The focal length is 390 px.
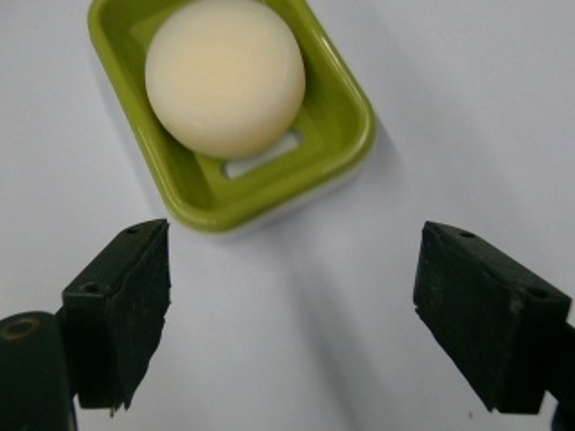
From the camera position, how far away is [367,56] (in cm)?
20.9

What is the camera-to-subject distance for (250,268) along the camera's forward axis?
0.606ft

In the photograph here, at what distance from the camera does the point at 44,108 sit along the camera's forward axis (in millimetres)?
203

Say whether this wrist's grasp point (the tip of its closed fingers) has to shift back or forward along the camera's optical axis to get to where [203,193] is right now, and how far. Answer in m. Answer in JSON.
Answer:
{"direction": "forward", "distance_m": 0.062}

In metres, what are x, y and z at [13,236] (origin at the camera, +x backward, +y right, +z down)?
(-0.188, -0.140, 0.011)

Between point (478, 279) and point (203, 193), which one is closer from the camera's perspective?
point (478, 279)

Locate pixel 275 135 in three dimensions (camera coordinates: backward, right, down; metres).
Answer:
(-0.162, -0.005, -0.033)

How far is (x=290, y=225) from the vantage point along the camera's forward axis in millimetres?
189

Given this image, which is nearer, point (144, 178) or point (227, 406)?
point (227, 406)

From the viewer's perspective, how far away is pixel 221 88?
152 mm

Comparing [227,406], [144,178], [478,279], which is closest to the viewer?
[478,279]

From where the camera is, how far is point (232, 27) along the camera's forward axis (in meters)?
0.157

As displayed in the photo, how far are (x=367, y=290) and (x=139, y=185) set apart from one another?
123 mm

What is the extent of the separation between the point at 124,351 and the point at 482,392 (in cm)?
6.9

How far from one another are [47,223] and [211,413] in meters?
0.123

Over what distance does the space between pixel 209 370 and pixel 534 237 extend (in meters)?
0.161

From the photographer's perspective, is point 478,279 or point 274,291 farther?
point 274,291

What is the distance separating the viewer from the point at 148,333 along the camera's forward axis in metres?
0.079

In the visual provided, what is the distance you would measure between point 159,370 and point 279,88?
5.31 inches

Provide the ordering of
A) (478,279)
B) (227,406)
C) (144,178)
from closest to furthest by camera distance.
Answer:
1. (478,279)
2. (227,406)
3. (144,178)

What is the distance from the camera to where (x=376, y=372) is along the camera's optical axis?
0.575ft

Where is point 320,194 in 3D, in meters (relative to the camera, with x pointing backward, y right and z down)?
(-0.192, 0.016, -0.010)

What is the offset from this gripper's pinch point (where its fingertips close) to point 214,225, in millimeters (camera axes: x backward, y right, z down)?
(-38, -28, -3)

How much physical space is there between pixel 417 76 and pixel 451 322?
15.5 centimetres

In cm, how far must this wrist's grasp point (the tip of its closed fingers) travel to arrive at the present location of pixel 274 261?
7.4

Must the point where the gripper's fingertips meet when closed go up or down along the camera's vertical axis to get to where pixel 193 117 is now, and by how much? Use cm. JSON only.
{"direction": "up", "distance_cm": 4.5}

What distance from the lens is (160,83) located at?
0.503 ft
